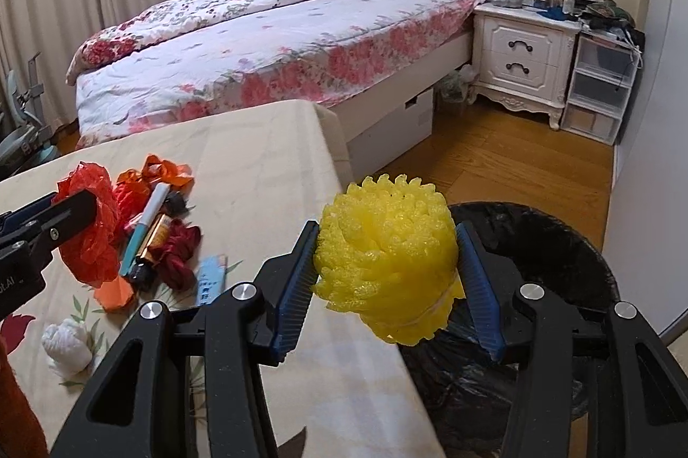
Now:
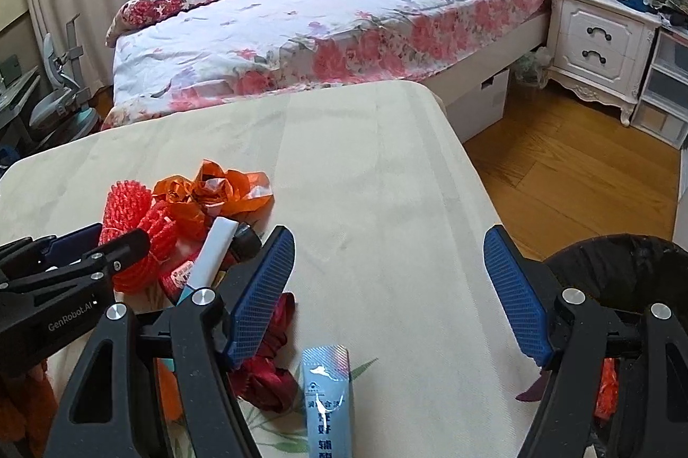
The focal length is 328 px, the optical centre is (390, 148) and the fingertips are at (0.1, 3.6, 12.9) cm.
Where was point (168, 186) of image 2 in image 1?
[126, 175]
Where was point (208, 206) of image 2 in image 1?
[151, 183]
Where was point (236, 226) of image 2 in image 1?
[168, 188]
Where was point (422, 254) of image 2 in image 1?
[280, 204]
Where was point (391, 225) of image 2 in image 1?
[265, 188]
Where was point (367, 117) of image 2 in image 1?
[264, 126]
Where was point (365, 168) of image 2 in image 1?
[255, 157]
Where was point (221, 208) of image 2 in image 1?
[158, 181]
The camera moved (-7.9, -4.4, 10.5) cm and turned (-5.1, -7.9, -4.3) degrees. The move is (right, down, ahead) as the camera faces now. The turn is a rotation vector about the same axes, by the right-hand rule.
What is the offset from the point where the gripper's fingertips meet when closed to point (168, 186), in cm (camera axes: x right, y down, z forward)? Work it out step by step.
Same point in image 1: (126, 175)
Lens distortion: too large to triangulate
Depth: about 18.5 cm
Right of the camera: about -15.2 cm
Down from the camera: about 2.6 cm
Offset = (right, down, depth) - fingertips = (-15.2, 2.6, 18.5) - (0.1, 3.6, 12.9) = (-15.3, -1.0, 5.6) cm
Between the fingers? no
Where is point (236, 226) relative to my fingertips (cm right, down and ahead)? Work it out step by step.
Same point in image 1: (168, 188)
Lens distortion: noticeable, but triangulation still works here
With the camera's turn undone = (168, 188) rotated by (5.1, 7.9, 4.3) degrees = (228, 143)
Parallax in y = 143 - 226 = -83 px
Pixels from centre = 143 - 148 = -5 px
Depth = (focal length * move down - pixels from centre * move ahead) / parallax = (328 * (-4.4) - (-5) * 10.5) / (-83) = (-1443.2 - (-52.5)) / (-83) = -1390.7 / (-83) = 16.8 cm
Right of the camera: about -8.8 cm
Down from the camera: about 4.4 cm
Offset = (right, down, depth) - fingertips = (-8.8, 4.4, 16.8) - (0.1, 3.6, 12.9) = (-8.9, 0.8, 3.9) cm
Between the fingers? no
